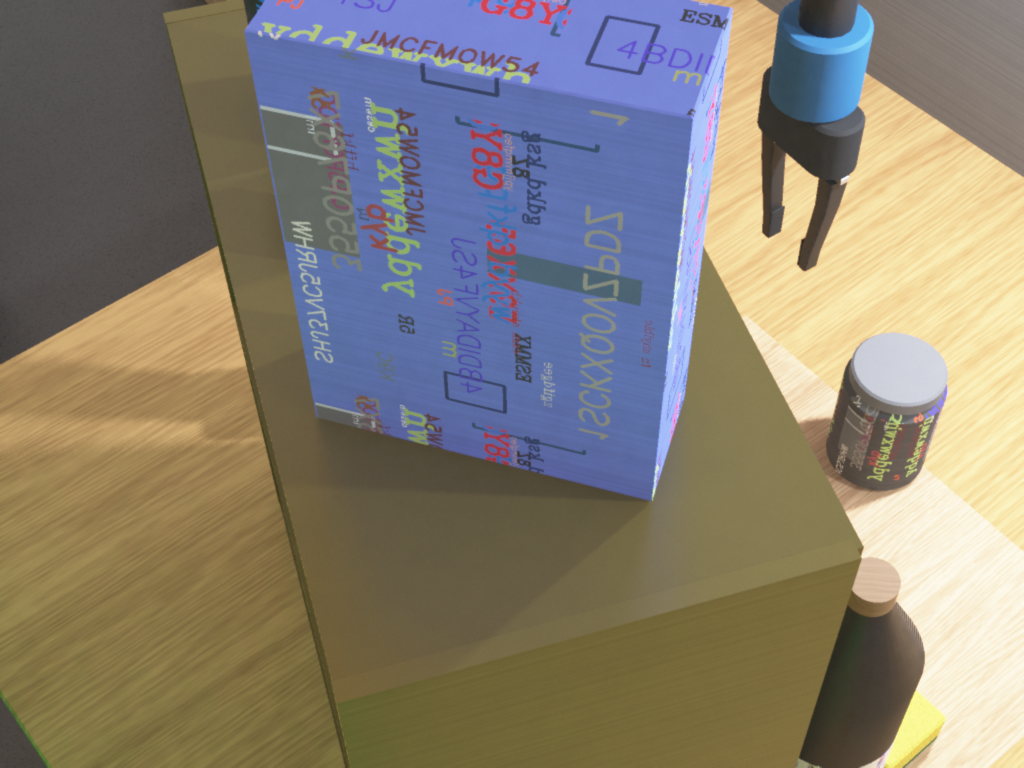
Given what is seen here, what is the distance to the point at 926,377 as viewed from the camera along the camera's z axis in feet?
3.88

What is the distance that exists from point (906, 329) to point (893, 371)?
0.20m

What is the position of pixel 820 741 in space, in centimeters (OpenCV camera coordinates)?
(18.9, 21.9, 91.6)

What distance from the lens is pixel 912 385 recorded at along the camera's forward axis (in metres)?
1.18

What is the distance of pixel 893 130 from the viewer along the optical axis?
154.1 cm

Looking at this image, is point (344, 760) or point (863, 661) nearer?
point (863, 661)

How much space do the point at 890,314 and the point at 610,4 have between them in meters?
0.92

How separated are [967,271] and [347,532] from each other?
0.93 meters

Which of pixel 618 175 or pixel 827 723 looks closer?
pixel 618 175

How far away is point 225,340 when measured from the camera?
1.37 m

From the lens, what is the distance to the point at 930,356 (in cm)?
119.7

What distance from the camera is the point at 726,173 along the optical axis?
1504 millimetres

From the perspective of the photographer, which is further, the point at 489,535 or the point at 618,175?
the point at 489,535

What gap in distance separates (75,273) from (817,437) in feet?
4.61

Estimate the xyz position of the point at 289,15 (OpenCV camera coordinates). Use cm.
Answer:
(-7.8, -12.8, 52.2)

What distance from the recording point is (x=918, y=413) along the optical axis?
118.1 centimetres

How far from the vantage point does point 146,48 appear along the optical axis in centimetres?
265.9

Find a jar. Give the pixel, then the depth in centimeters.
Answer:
[887, 411], 117.7 centimeters
